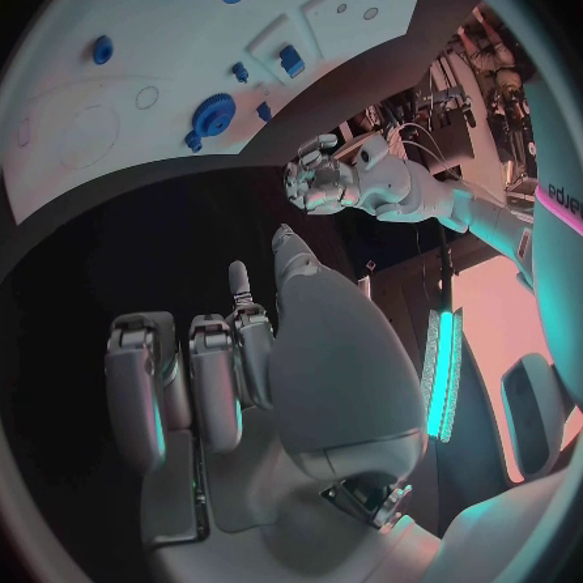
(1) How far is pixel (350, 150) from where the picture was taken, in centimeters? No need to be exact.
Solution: 139
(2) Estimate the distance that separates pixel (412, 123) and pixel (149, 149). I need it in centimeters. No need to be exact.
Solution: 88
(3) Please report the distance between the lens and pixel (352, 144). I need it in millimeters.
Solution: 1330
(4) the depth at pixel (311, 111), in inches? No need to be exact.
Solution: 14
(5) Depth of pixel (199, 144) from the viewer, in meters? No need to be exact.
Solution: 0.20
